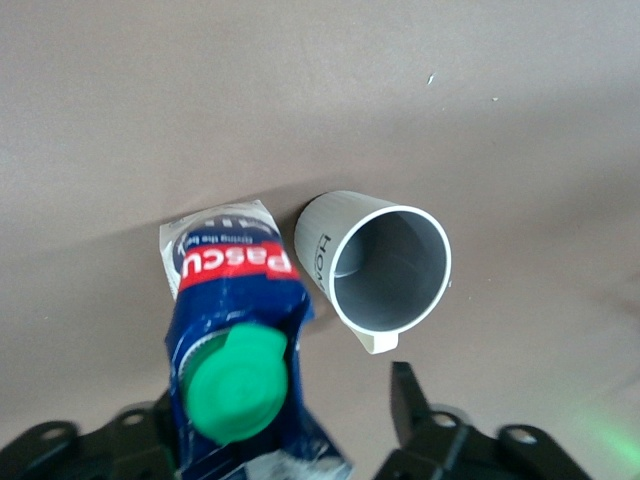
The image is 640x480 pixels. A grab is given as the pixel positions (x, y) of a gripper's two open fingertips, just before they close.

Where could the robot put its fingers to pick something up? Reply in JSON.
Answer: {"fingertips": [[308, 282], [372, 191]]}

